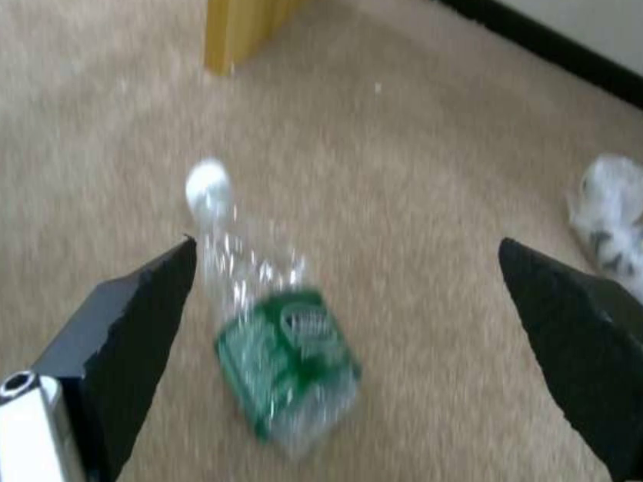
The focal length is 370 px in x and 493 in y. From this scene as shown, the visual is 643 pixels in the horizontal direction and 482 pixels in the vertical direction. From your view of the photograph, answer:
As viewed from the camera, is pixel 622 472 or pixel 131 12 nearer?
pixel 622 472

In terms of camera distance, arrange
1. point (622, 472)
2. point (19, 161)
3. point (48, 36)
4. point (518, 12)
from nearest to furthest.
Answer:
point (622, 472), point (19, 161), point (48, 36), point (518, 12)

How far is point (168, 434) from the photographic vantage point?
201 mm

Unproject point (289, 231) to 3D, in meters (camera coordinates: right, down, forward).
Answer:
(-0.027, -0.006, 0.313)

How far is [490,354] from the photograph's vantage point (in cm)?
30.2

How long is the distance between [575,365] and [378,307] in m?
0.204

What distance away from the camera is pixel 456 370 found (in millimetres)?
282

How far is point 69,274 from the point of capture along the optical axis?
0.240 m

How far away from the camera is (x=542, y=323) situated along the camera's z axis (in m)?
0.103

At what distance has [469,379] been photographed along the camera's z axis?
282 mm

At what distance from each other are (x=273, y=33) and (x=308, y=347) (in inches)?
16.30

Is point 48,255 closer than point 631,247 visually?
Yes

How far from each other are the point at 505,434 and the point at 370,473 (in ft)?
0.373

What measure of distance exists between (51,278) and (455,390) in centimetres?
28.0

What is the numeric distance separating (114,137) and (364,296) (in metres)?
0.237

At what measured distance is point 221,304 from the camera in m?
0.257

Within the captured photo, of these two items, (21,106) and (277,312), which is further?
(21,106)

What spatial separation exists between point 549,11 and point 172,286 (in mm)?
1082

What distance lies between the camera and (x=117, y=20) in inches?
16.91

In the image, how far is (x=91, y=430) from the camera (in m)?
0.073

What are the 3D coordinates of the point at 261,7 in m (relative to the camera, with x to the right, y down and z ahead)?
(-0.075, -0.218, 0.469)

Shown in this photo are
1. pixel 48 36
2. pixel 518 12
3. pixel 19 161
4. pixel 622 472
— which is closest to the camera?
pixel 622 472

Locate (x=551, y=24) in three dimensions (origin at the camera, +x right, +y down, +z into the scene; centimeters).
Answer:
(55.9, -39.5, 91.8)
